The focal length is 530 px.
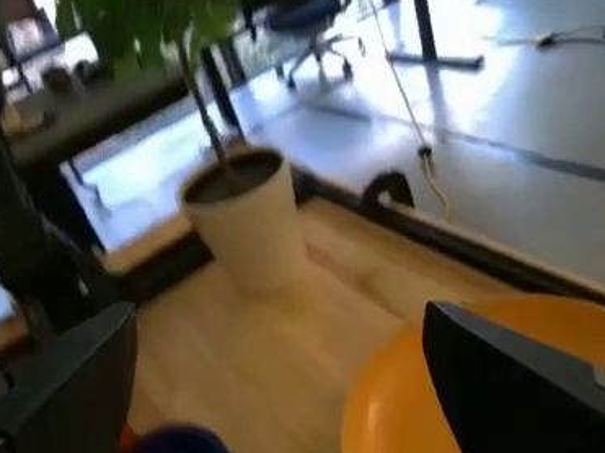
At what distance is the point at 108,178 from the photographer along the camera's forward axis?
326.9cm

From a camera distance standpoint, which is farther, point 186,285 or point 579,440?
point 186,285

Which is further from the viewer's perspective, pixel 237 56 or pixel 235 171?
pixel 237 56

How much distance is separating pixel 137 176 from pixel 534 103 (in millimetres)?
2172

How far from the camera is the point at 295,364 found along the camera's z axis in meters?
0.524

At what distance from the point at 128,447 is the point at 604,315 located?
1.345ft

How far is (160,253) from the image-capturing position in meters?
0.732

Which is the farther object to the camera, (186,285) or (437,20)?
(437,20)

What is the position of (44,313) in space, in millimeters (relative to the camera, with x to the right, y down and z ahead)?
(-313, 106, 608)

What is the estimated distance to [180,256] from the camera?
2.341ft

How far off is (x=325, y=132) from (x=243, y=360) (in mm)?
2640

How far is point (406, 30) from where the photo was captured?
384.5cm

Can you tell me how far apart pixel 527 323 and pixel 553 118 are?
2.306 m

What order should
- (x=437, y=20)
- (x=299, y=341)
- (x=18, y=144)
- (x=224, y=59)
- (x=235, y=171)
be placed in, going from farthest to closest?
(x=437, y=20), (x=224, y=59), (x=18, y=144), (x=235, y=171), (x=299, y=341)

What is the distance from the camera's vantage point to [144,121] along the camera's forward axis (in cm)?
103.0

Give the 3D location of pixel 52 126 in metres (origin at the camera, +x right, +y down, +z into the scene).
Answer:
(-0.502, -0.203, 1.013)

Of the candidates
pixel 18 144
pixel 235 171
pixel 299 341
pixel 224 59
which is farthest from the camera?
pixel 224 59

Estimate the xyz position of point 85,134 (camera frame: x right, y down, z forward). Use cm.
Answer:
(-41.1, -17.5, 96.2)

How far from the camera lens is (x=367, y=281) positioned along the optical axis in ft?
1.951

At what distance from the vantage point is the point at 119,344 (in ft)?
0.289

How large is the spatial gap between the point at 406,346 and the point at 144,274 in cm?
38.2

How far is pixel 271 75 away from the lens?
4.003 meters

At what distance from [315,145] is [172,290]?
7.807 feet
